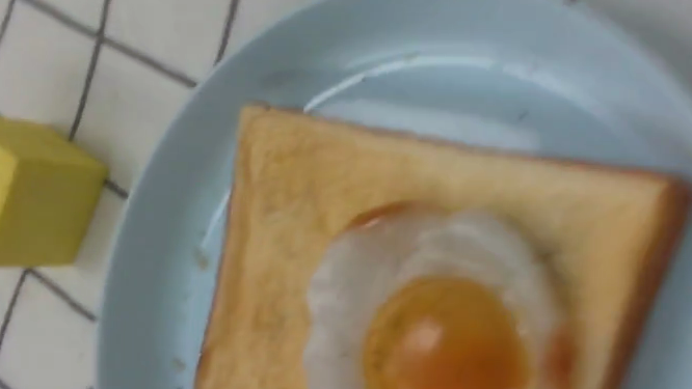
the pale blue plate seen at (156, 321) vs point (22, 2) closest: the pale blue plate seen at (156, 321)
dist the pale blue plate seen at (156, 321) to the fried egg seen at (437, 332): 11 cm
closer to viewer point (229, 201) vs the fried egg seen at (437, 332): the fried egg seen at (437, 332)
